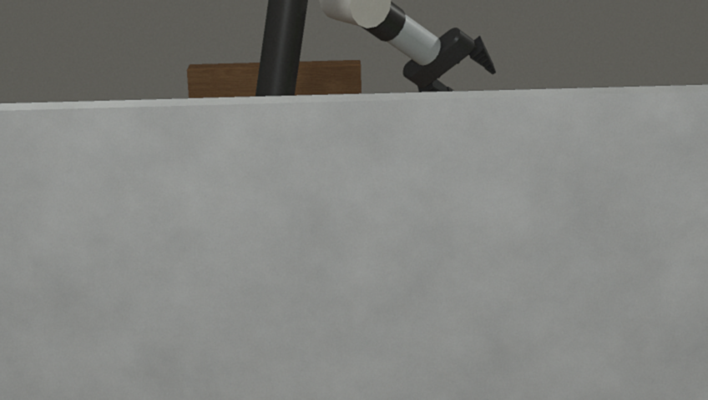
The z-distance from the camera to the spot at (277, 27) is 162 cm.
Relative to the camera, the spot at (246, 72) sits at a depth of 404 cm.
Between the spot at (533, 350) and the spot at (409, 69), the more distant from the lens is the spot at (409, 69).
